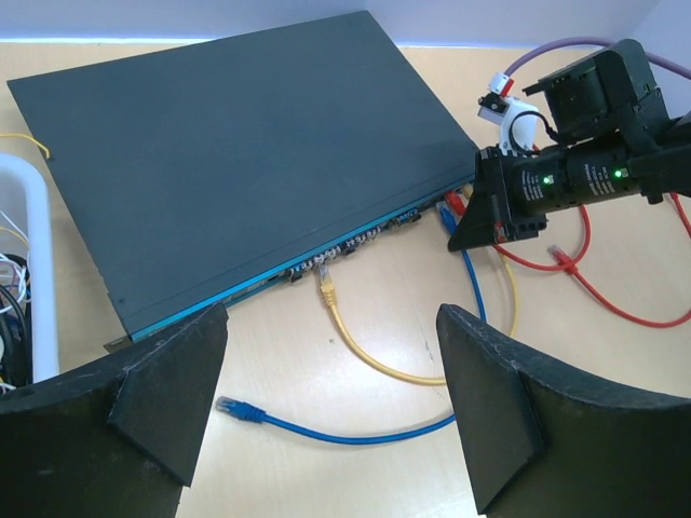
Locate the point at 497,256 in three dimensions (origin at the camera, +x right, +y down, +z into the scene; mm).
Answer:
(183, -11, 519)

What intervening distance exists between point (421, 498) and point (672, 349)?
1.278 ft

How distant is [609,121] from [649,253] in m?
0.363

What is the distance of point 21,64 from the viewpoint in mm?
455

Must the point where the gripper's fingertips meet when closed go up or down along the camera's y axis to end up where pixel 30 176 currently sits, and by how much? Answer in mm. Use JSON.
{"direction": "up", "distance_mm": 81}

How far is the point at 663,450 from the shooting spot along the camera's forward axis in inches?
1.94

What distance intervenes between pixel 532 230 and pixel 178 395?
403mm

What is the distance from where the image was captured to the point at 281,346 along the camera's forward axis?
40.7 centimetres

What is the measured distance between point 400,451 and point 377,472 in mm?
29

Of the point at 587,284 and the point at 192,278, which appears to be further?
the point at 587,284

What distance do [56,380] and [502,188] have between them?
0.399 m

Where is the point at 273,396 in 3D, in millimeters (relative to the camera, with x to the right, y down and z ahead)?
(-69, 121, 387)

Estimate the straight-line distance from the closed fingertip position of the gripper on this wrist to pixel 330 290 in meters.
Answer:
0.285

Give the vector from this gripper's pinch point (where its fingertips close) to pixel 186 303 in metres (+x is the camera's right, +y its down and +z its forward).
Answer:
(-0.131, 0.017, 0.207)

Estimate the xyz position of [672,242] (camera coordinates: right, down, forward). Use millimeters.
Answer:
(475, -33, 614)

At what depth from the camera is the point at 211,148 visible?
42.4 cm

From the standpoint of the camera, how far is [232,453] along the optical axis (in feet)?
1.178

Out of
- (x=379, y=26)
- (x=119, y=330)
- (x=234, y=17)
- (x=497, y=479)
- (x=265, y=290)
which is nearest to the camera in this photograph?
(x=497, y=479)

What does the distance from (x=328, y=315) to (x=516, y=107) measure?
0.277 metres

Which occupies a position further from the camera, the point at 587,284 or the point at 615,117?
the point at 587,284

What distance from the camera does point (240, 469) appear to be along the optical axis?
355 mm

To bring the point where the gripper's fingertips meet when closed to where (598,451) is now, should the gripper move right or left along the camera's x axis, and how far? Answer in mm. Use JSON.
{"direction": "right", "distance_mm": 40}

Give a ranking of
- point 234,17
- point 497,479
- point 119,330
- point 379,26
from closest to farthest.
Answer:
point 497,479
point 119,330
point 234,17
point 379,26

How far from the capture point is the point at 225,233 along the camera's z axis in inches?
15.37

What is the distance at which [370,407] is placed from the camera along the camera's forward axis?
0.405m

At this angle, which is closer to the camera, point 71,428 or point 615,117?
point 71,428

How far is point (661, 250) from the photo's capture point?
600mm
